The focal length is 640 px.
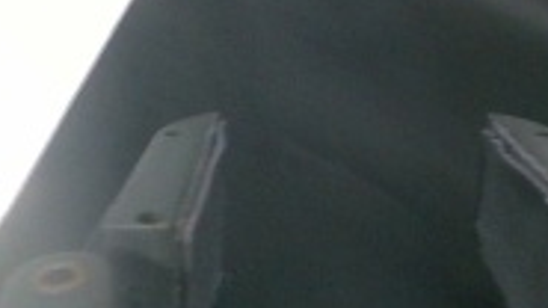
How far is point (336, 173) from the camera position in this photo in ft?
0.409

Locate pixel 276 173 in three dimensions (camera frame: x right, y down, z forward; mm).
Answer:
(1, 4, 127)

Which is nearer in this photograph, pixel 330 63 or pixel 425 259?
pixel 425 259

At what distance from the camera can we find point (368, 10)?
0.147m

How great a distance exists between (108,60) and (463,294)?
0.093 m

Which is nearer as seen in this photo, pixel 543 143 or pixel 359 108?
pixel 543 143

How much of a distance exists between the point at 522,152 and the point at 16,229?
0.302 feet

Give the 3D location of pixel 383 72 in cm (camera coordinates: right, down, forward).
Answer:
(2.4, -1.8, 13.7)

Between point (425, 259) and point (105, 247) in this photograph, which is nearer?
point (105, 247)

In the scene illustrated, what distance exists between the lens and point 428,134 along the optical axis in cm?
12.7

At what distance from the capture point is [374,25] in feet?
0.474

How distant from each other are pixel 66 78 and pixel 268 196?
6.0 cm

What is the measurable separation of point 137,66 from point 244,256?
0.054 m

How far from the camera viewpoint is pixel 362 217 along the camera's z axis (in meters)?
0.118

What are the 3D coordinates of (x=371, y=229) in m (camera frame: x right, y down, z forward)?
(0.018, 0.014, 0.117)

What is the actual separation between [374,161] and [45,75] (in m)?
0.082

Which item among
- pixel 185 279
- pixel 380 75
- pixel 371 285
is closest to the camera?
pixel 185 279

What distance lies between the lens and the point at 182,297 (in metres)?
0.071

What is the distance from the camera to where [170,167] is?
0.280 ft

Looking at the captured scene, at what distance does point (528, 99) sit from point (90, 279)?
0.319 feet

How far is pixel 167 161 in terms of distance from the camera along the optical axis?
8.7 centimetres

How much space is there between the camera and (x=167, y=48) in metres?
0.149

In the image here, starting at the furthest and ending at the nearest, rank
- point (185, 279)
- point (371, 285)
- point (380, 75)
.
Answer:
point (380, 75)
point (371, 285)
point (185, 279)
